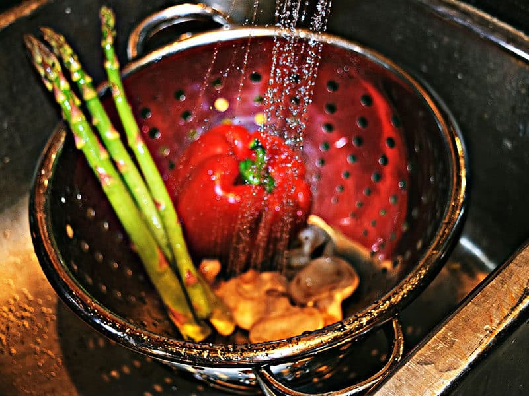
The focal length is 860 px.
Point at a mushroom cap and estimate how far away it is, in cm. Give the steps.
Pixel: (323, 280)
Endpoints: (288, 290), (357, 273)
Size in pixels = sqrt((357 - 288)**2 + (290 - 273)**2) = 71 px
Actual size ~ 4.4 cm
Distance from the camera = focal length * actual size / size in pixels = 860 * 4.4 / 71 = 53.3 cm
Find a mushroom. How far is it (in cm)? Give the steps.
Pixel: (254, 296)
Endpoints: (223, 301), (285, 291)
Size in pixels = sqrt((285 - 223)**2 + (301 - 291)**2) = 63 px
Actual size ~ 3.9 cm
Distance from the camera = focal length * actual size / size in pixels = 860 * 3.9 / 63 = 53.2 cm
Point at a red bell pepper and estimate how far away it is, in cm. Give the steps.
Pixel: (239, 194)
Endpoints: (178, 161), (299, 227)
Size in pixels = sqrt((299 - 178)**2 + (227 - 161)**2) = 138 px
Actual size ~ 8.8 cm
Distance from the camera = focal length * actual size / size in pixels = 860 * 8.8 / 138 = 54.8 cm
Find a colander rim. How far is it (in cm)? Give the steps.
Pixel: (271, 347)
Endpoints: (53, 284), (463, 189)
Size in pixels = sqrt((463 - 53)**2 + (284 - 189)**2) = 421 px
Actual size ~ 21.7 cm
Distance from the camera = focal length * actual size / size in pixels = 860 * 21.7 / 421 = 44.3 cm
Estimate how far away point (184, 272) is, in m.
0.515
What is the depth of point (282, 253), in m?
0.552
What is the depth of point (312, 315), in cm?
50.5
